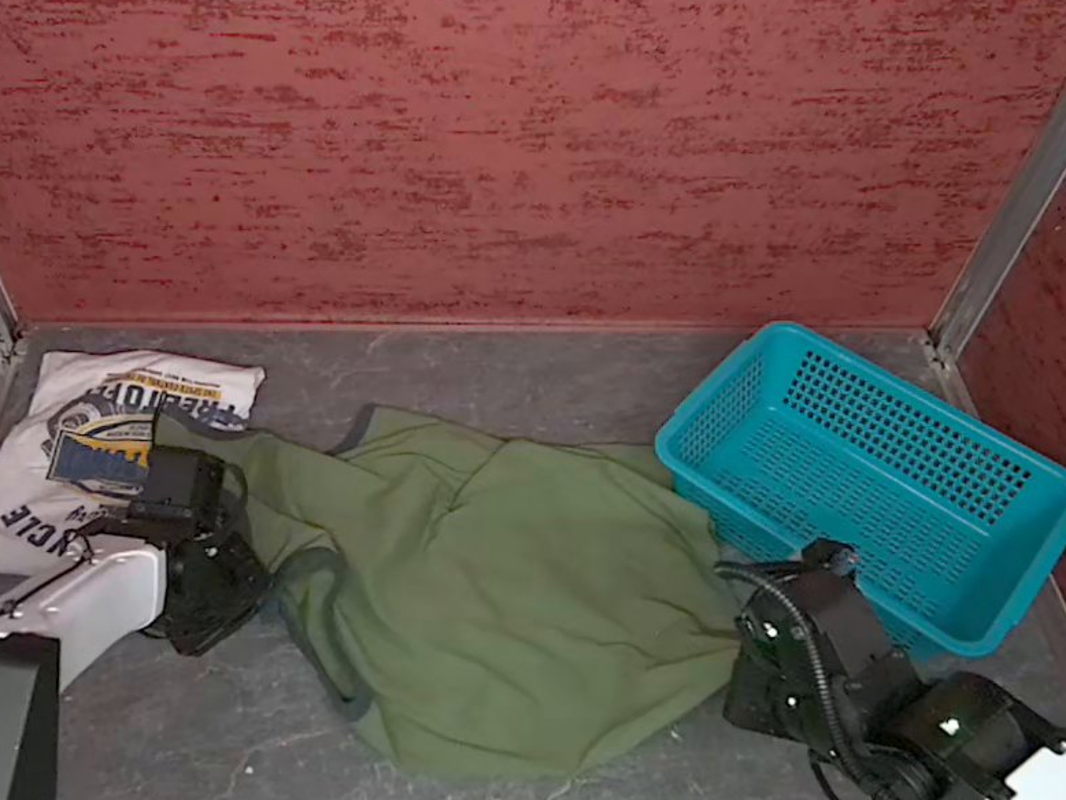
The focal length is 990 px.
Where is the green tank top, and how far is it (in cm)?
(467, 604), 99.0 cm
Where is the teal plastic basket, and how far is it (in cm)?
(951, 521), 106.8 cm
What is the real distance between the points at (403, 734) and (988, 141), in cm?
88.0
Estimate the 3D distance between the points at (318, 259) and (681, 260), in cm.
43.5
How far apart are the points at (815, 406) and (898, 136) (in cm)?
30.0
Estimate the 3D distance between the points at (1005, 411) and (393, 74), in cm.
81.2
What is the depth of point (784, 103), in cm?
103.5
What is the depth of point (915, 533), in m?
1.06
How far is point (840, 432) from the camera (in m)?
1.12
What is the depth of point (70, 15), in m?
0.95
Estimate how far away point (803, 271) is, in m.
1.21
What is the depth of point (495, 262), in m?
1.19
